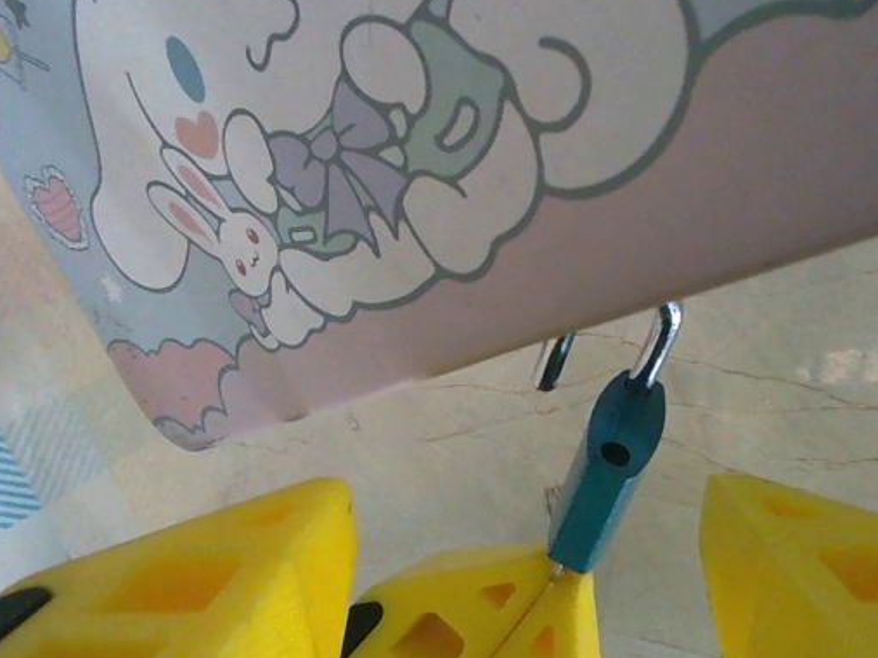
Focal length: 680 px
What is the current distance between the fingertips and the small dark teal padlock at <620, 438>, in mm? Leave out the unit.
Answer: 18
